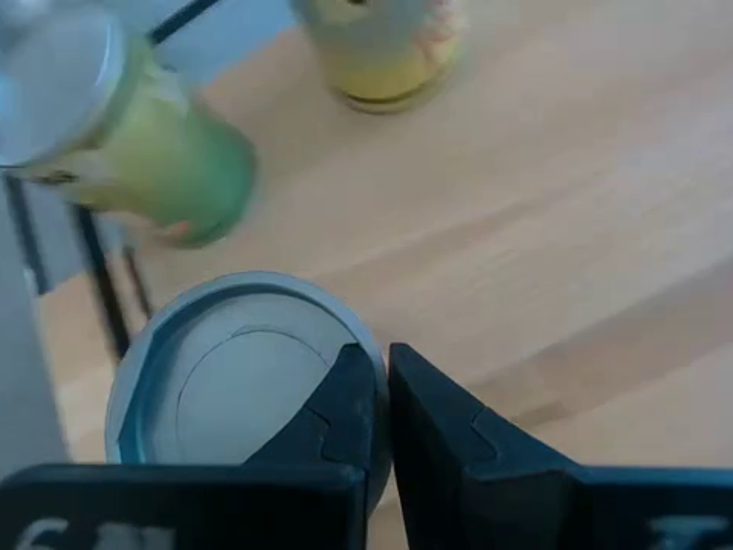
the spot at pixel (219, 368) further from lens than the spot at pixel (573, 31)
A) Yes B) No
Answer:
B)
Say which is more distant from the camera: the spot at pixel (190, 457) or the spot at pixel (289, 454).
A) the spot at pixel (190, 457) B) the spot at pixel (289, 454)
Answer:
A)
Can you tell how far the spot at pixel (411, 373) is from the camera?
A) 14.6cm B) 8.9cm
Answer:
B)
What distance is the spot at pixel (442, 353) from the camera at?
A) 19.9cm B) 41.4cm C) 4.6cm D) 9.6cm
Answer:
A)
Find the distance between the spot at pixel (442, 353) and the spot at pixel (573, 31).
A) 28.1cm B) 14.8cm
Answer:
B)
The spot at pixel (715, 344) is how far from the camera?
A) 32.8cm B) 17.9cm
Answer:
B)
